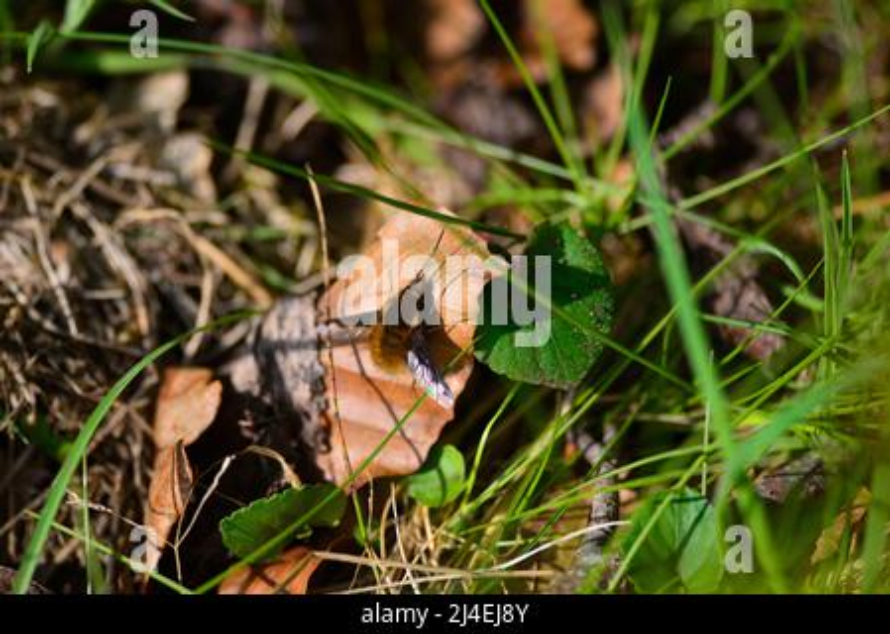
<question>I'd like to know the width of the bee fly. Use a full sentence.</question>
<answer>Measured across, the bee fly comes to 0.4 inches.</answer>
<question>I'm curious how wide the green leaf near (563, 308) is. Use a full sentence.</question>
<answer>The breadth of the green leaf near (563, 308) is about 0.8 inches.</answer>
